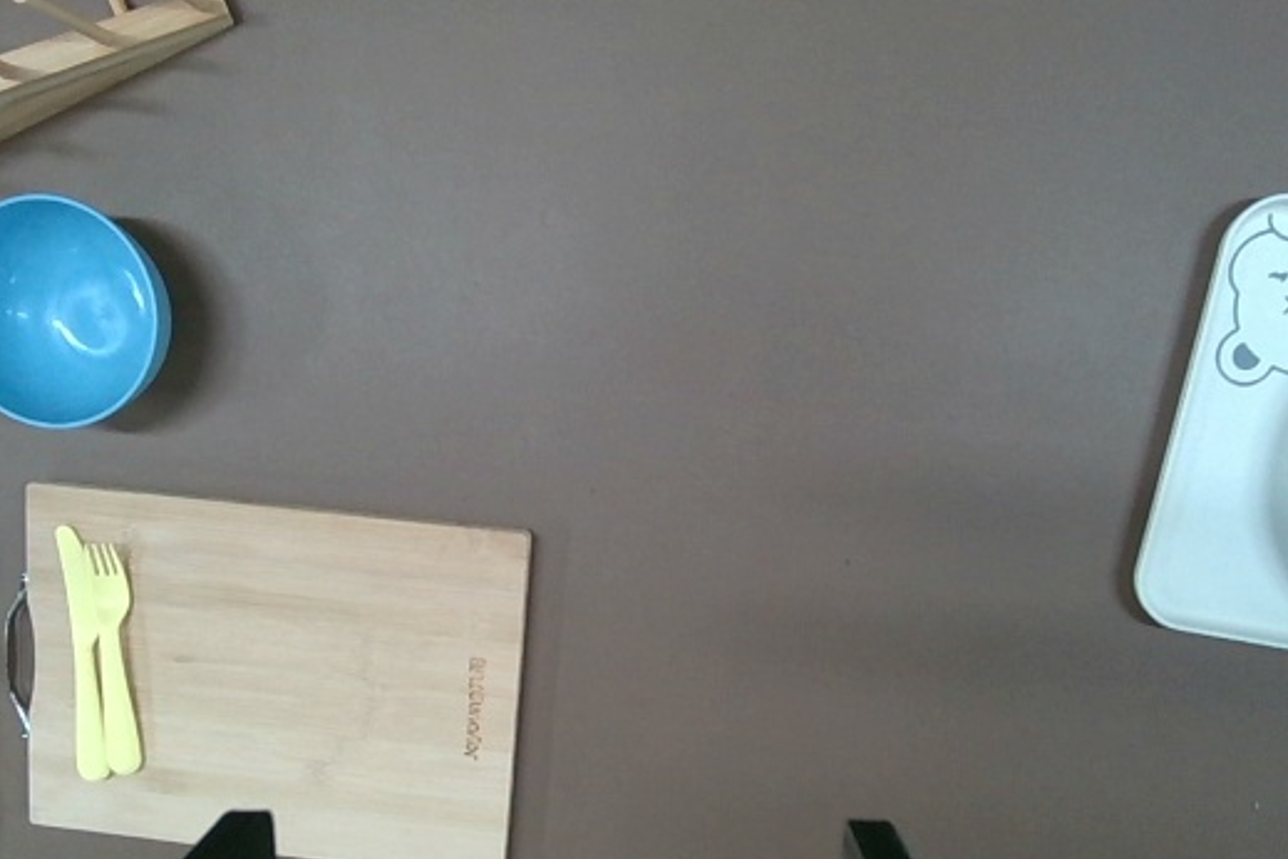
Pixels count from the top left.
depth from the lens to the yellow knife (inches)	24.9
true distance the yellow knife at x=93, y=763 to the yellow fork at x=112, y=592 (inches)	4.7
